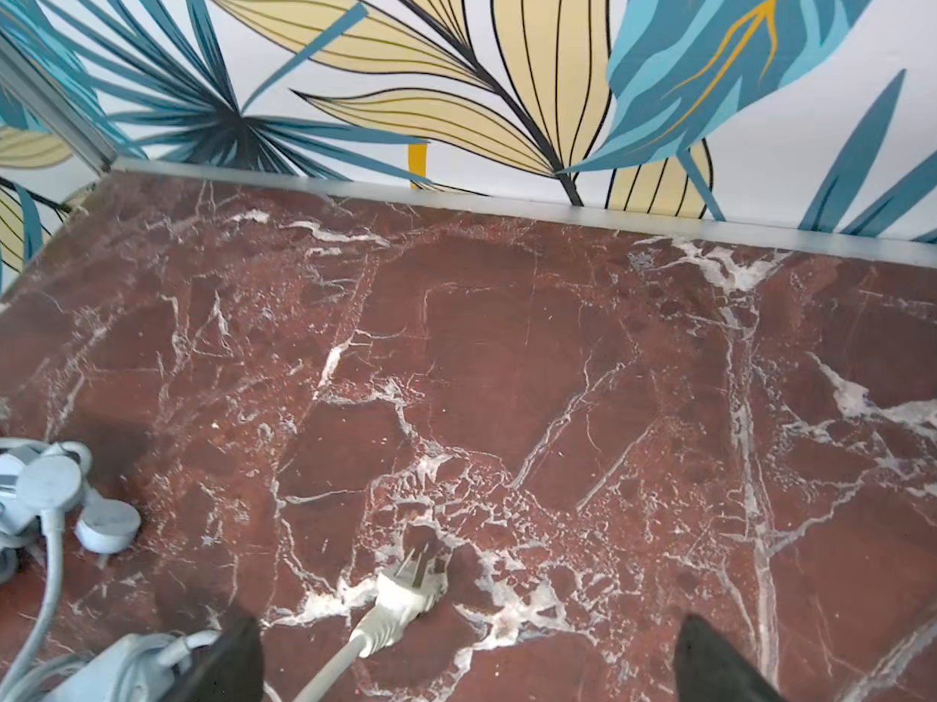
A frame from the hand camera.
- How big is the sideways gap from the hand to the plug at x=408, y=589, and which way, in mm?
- left 34mm
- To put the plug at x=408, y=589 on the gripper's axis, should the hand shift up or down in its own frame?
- down
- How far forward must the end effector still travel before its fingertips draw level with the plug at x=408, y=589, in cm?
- 14cm
